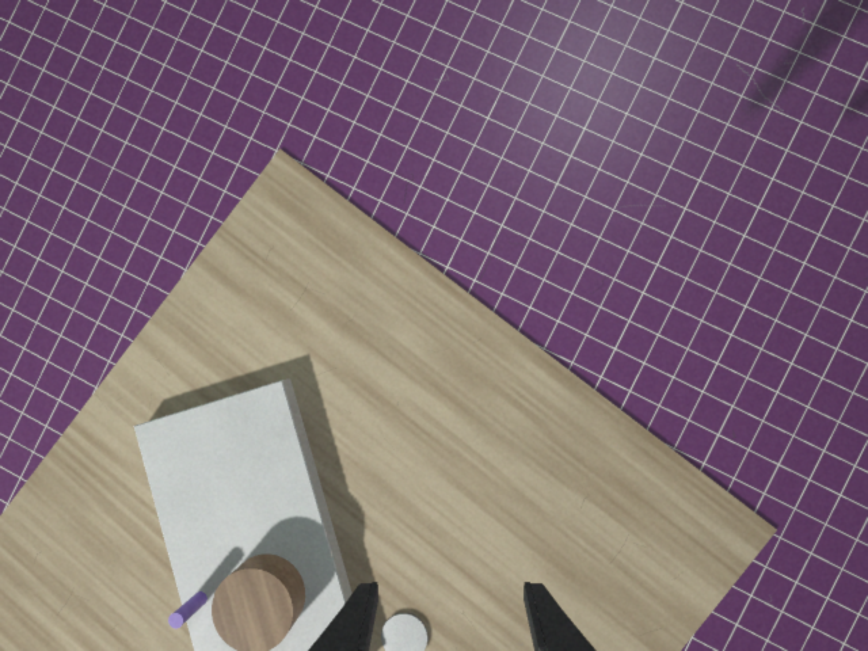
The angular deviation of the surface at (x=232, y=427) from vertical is 90 deg.
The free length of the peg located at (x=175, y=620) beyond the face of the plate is 2 cm.
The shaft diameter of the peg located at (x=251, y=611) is 3 cm.
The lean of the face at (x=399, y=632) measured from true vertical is 90 deg.
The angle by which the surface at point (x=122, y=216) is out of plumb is 90 deg.
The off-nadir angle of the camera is 5 deg.
